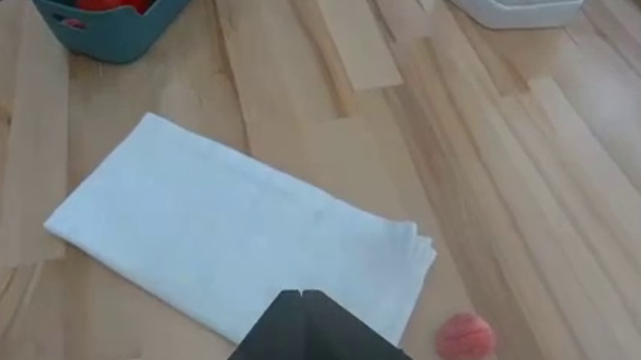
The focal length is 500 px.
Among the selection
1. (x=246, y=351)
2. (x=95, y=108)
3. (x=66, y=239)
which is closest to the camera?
(x=246, y=351)

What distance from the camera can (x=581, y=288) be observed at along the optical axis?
324mm

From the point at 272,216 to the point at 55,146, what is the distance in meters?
0.181

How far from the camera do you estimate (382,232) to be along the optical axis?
32.5 centimetres

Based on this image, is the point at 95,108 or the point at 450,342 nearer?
the point at 450,342

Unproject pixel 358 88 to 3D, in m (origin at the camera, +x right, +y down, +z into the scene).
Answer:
(0.029, -0.074, 0.418)

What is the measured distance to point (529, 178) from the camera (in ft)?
1.223

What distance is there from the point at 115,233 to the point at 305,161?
14.3 cm

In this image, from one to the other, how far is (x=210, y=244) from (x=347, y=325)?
24.4 cm

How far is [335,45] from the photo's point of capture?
0.448 m

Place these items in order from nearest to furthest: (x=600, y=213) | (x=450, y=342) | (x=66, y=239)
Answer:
(x=450, y=342), (x=66, y=239), (x=600, y=213)

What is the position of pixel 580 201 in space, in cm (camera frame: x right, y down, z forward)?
(17.6, 1.6, 36.4)

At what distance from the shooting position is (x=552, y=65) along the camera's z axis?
446 mm

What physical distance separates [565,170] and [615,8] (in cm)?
20.8

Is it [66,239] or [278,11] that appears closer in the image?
[66,239]

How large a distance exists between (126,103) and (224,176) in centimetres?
11.8

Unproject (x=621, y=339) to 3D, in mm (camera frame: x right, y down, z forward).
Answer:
(176, 94, 307)

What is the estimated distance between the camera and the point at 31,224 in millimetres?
323

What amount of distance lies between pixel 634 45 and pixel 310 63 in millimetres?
275

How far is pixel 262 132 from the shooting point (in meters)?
0.384

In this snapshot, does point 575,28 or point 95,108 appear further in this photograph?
point 575,28

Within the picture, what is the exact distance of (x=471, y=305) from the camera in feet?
1.024

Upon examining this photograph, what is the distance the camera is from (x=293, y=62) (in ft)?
1.421
